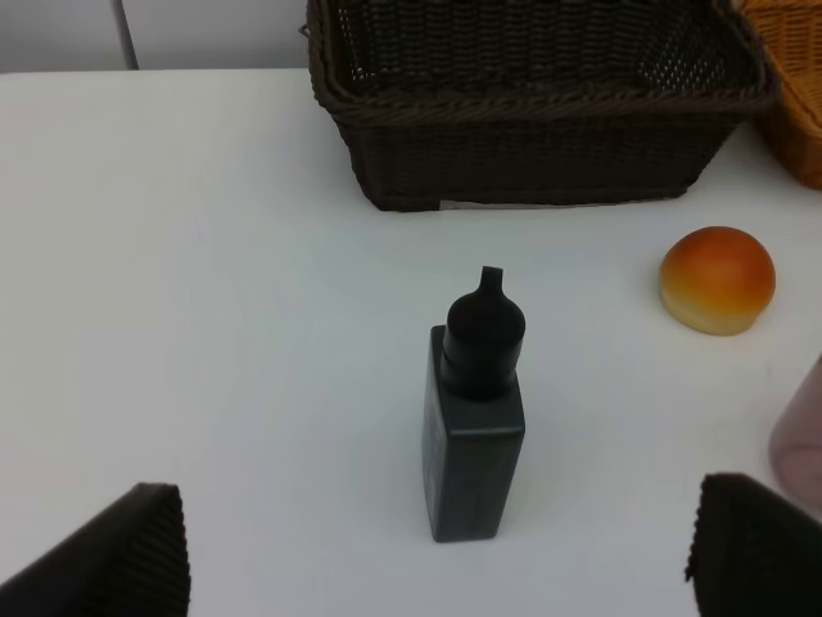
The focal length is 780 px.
Tell me the gap between the fingertips and the peach-like fruit. [inches] Round it.
Answer: 15 in
How far to the left or right of where the gripper is pointing is the dark basket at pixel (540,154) in inches? Round it.
Answer: right by 3 in
Looking at this frame, how far are the fingertips from the pump bottle in inches? Round it.
Answer: 7 in
